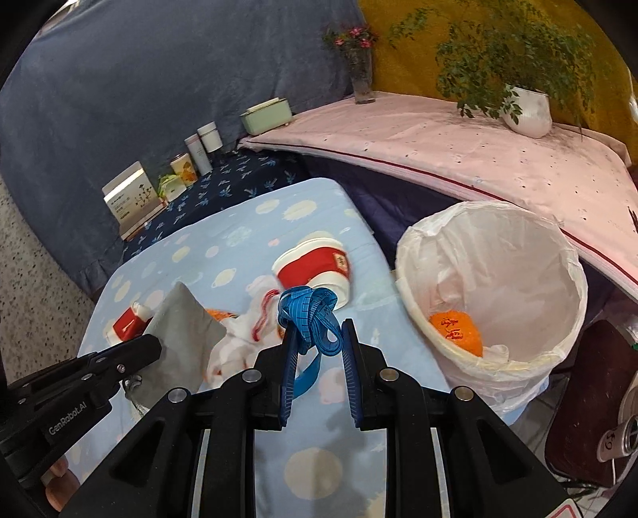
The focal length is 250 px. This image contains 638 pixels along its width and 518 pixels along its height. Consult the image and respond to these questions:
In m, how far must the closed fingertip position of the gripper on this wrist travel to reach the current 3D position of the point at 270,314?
0.12

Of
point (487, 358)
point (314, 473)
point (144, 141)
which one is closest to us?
point (314, 473)

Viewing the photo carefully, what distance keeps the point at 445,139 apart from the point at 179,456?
2.038ft

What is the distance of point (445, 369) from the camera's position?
194 millimetres

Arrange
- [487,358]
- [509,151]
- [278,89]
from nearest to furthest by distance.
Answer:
1. [487,358]
2. [509,151]
3. [278,89]

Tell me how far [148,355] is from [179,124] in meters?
1.05

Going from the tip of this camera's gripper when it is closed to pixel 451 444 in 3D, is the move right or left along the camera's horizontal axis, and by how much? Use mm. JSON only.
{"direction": "right", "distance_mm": 39}

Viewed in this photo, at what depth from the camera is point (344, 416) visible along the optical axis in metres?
0.18

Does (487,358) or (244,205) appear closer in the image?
(487,358)

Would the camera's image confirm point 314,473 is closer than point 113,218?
Yes

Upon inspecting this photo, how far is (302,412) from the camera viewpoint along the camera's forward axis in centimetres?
19.4

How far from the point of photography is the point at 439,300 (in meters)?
0.40

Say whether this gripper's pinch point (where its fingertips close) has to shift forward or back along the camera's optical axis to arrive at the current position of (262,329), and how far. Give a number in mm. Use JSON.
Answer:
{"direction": "forward", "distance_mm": 99}

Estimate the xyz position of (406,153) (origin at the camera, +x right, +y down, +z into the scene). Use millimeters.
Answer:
(160, -212, 405)

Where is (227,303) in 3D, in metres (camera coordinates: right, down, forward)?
(-0.124, 0.049, 0.314)

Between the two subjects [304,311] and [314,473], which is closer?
[304,311]

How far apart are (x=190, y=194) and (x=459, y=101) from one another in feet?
3.08

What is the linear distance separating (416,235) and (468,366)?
174 millimetres

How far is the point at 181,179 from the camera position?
0.85 m

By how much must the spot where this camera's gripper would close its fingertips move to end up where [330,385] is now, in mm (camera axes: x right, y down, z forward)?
(8, 70, 78)

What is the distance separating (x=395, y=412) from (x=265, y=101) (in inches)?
47.68

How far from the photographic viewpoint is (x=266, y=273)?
0.33 m

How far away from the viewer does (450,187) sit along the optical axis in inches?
13.72

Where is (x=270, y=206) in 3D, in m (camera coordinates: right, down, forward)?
(-0.097, -0.121, 0.472)

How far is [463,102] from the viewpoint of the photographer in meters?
0.45

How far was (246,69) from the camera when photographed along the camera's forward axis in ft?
2.56

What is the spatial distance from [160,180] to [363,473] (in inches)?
45.31
